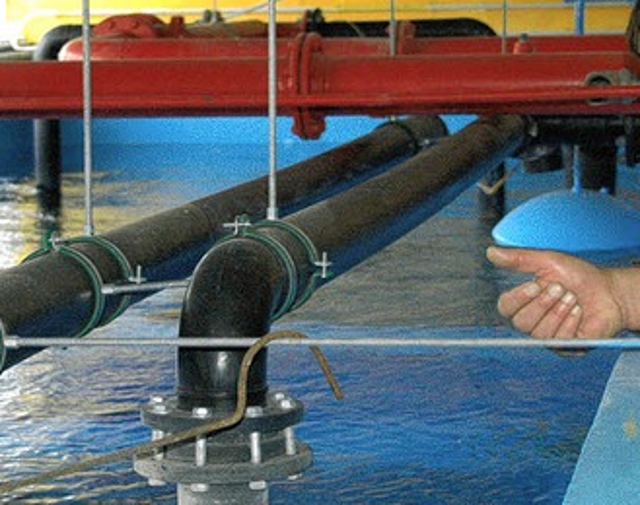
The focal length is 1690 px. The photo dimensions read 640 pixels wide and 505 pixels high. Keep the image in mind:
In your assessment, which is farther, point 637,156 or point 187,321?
point 637,156

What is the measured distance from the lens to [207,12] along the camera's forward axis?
1117 cm

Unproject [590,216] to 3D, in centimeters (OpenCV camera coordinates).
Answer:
(135, -18, 841)

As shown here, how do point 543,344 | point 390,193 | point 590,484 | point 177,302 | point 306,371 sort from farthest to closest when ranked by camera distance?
point 177,302 → point 306,371 → point 390,193 → point 543,344 → point 590,484

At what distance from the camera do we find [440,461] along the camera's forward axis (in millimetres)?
4932

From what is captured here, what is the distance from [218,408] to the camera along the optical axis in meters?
2.51

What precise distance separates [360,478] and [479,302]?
2366mm

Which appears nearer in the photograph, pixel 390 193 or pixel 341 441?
pixel 390 193

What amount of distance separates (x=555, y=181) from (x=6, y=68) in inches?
274

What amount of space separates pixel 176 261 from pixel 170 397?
2.95 ft

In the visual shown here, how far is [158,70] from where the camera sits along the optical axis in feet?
16.5

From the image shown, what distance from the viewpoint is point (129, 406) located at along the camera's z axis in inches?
219

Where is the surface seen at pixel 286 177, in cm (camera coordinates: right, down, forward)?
(-9, -19, 440)

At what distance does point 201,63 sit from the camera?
5.05 m

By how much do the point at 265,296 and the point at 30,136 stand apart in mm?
12496

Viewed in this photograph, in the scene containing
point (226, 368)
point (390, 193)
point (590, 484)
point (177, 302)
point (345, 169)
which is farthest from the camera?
point (177, 302)

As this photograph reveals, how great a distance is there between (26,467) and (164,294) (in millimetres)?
2791

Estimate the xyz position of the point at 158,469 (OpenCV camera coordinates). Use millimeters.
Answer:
(-235, 316, 2478)

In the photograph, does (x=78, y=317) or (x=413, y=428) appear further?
(x=413, y=428)

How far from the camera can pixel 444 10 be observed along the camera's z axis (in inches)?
577

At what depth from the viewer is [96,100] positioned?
16.3 feet

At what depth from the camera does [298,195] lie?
14.4 ft

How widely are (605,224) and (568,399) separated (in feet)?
9.43
